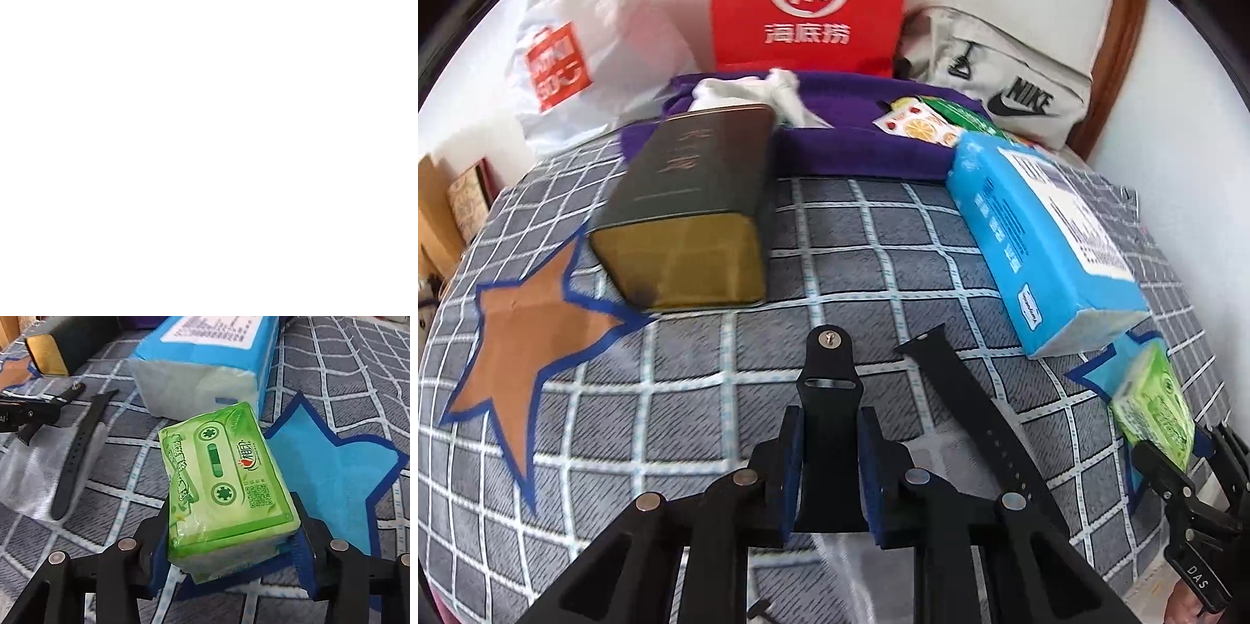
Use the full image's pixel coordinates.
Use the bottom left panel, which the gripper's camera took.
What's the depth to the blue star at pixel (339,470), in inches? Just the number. 5.7
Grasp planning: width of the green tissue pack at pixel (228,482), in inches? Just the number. 1.9
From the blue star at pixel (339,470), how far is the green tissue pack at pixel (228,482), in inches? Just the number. 3.2
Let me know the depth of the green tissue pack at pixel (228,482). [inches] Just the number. 4.0
